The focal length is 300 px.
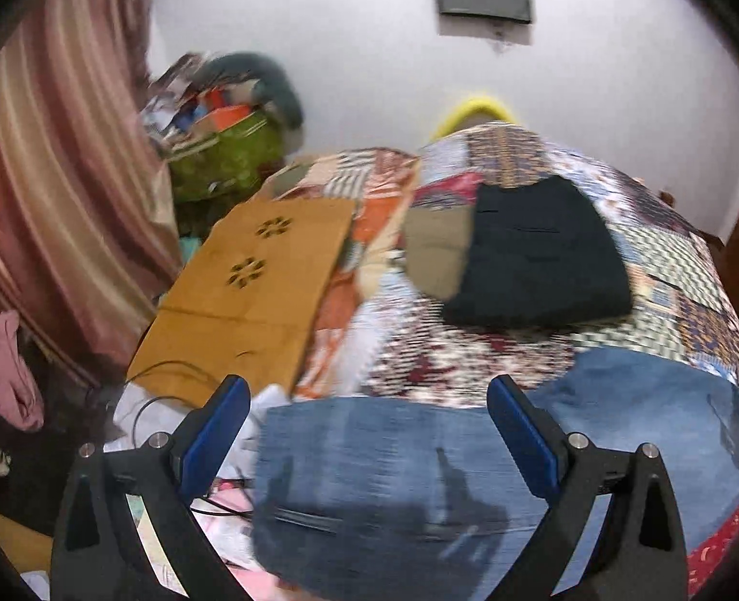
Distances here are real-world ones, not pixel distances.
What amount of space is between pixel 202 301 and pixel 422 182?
50.2 cm

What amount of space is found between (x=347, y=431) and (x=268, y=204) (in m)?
0.601

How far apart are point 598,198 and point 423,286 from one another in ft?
1.422

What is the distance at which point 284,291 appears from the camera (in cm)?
46.3

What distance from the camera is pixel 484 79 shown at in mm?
948

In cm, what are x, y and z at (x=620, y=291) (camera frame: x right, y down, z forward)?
(29.3, -0.9, 25.4)

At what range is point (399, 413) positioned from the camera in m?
0.221

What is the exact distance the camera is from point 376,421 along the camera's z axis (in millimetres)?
216

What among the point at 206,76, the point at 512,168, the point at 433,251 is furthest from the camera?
the point at 206,76

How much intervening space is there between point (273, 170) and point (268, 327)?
683 millimetres

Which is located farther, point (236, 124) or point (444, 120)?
point (444, 120)

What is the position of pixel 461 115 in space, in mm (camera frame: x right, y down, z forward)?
(412, -819, 1089)

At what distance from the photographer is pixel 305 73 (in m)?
1.065

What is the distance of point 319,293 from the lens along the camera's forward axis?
45.7cm

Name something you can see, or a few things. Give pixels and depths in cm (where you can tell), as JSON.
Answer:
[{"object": "jeans", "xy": [415, 476]}, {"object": "folded black garment", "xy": [536, 255], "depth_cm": 31.5}]

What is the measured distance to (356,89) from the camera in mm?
1109

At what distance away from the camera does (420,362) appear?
0.948 feet

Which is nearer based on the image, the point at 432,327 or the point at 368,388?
the point at 368,388
